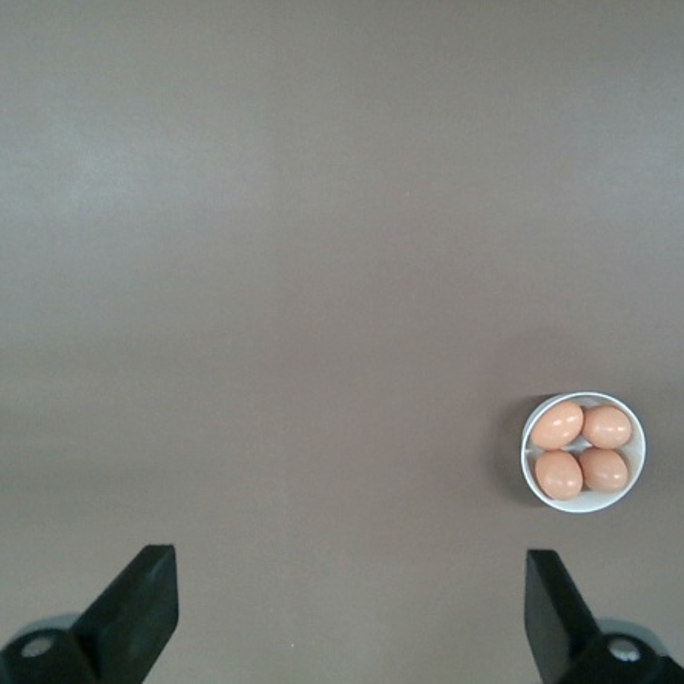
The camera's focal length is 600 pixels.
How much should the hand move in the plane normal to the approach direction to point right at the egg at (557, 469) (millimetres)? Go 168 millimetres to the right and 104 millimetres down.
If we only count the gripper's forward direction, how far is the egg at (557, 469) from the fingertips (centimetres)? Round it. Something like 39 centimetres.
